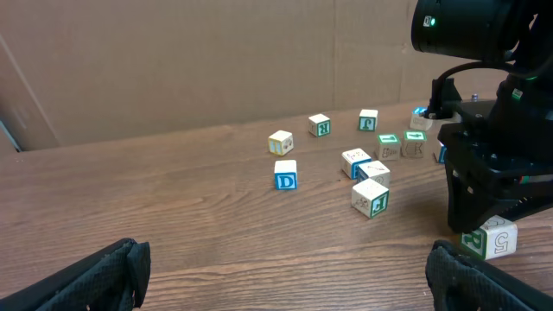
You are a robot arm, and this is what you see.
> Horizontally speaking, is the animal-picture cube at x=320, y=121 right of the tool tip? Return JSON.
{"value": true}
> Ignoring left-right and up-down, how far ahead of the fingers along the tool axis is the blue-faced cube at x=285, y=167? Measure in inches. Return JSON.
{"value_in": 10.6}
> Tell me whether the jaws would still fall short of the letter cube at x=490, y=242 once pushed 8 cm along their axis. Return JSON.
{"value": true}
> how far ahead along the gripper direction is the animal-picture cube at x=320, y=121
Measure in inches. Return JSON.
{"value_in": 16.3}
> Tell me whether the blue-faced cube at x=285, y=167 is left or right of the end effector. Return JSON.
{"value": "right"}
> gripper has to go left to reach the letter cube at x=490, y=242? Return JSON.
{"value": false}
